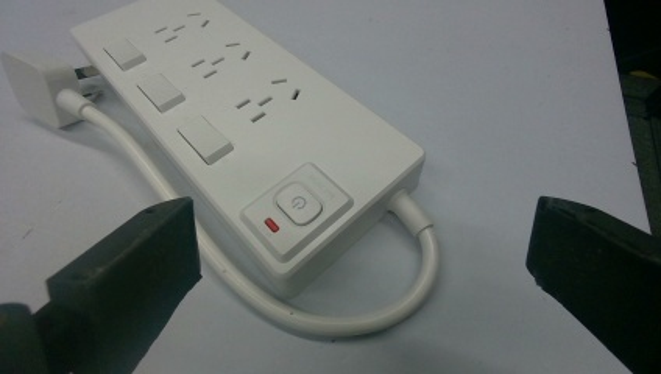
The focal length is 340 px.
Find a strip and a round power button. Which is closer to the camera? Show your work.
Strip: at (258, 117), depth ≈ 16.5 cm
Round power button: at (301, 204), depth ≈ 13.7 cm
Compare the depths: 13.7 < 16.5
Closer to the camera: round power button
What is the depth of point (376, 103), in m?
0.20
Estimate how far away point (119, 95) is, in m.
0.18
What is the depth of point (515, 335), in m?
0.13
